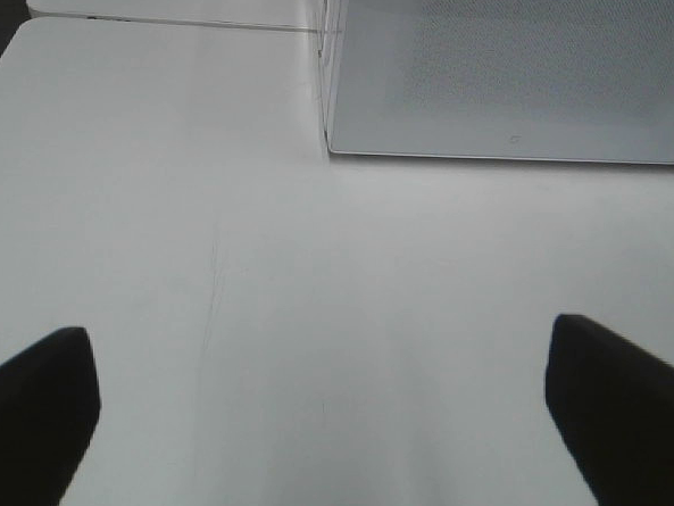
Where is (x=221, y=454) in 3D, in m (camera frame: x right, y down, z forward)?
(-0.071, 0.123, 0.352)

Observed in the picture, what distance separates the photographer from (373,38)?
415mm

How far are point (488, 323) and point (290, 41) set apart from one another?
0.423 metres

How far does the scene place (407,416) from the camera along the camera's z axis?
1.235ft

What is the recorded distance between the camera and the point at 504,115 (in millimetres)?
480

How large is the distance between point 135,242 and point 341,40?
230mm

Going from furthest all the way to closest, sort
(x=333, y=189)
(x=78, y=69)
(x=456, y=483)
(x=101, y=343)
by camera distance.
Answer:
(x=78, y=69), (x=333, y=189), (x=101, y=343), (x=456, y=483)

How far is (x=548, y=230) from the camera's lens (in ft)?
1.607

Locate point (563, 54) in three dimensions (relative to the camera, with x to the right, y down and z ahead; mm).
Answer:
(175, -154, 434)

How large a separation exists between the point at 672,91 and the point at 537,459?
321mm

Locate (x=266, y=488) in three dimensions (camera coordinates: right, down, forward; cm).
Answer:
(-4.2, 13.9, 34.1)

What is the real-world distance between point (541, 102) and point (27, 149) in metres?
0.460

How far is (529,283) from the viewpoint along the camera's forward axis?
44.9cm

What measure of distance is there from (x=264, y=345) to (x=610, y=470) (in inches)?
12.42

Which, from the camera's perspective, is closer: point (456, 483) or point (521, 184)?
point (456, 483)

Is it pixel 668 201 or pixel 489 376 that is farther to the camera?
pixel 668 201

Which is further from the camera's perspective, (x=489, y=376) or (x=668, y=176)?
(x=668, y=176)

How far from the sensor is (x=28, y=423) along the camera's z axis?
0.316 ft

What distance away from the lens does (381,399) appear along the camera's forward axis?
38.3cm

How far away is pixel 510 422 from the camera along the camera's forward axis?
1.245ft

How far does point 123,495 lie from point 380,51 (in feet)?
1.124

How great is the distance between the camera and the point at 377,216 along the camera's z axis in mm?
489

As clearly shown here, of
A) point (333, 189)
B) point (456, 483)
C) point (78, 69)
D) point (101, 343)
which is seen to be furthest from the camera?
point (78, 69)
